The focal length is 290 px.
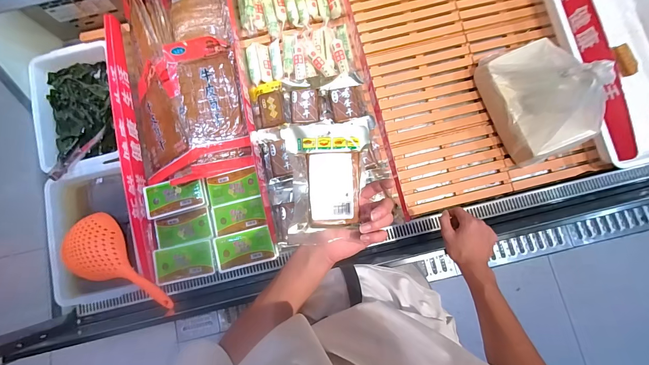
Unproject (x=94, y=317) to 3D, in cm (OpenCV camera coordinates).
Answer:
(-61.3, 36.0, 76.8)

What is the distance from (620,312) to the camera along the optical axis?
1.190 m

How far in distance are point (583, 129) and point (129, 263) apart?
119.7 centimetres

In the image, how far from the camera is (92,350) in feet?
4.769

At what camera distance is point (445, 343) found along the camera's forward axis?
12.91 inches

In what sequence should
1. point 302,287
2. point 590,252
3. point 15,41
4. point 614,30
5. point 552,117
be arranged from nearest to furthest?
point 302,287 → point 552,117 → point 15,41 → point 614,30 → point 590,252

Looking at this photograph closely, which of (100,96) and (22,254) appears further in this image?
(22,254)

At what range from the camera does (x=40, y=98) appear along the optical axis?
798 mm

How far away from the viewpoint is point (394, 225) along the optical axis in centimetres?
77.7

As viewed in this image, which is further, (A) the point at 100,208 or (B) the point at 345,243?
(A) the point at 100,208

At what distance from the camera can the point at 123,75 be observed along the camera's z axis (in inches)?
31.29

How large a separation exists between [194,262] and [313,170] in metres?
0.491

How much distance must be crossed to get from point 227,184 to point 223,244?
0.164m

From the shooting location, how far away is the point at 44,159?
0.779 m

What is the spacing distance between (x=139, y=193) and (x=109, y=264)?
0.181 m

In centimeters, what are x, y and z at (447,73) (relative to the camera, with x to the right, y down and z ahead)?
(38.3, -33.8, 89.5)

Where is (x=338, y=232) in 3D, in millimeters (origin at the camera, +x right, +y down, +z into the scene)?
(21, 76, 436)

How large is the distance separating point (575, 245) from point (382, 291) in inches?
57.48

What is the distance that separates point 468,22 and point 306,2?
509 millimetres

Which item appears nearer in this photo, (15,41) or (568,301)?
(15,41)

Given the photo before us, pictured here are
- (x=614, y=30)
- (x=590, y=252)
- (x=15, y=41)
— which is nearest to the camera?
(x=15, y=41)

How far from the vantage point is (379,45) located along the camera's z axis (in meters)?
0.922

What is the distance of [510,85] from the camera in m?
0.780
